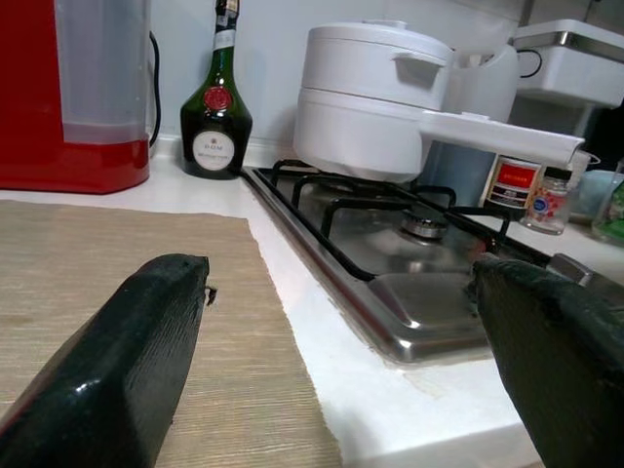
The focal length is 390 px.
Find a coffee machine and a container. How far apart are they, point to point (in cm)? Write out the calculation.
Coffee machine: at (74, 54), depth: about 36.8 cm
Container: at (547, 216), depth: about 59.2 cm
Offset in the image plane: about 59.9 cm
Depth offset = 59.2 - 36.8 = 22.4 cm
Straight-line distance = sqrt(offset in the image plane^2 + depth offset^2) = sqrt(59.9^2 + 22.4^2) = 64.0 cm
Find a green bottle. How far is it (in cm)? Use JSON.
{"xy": [215, 117], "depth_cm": 53.7}
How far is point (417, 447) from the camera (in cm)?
17.4
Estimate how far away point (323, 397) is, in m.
0.187
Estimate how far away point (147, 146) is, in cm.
49.9
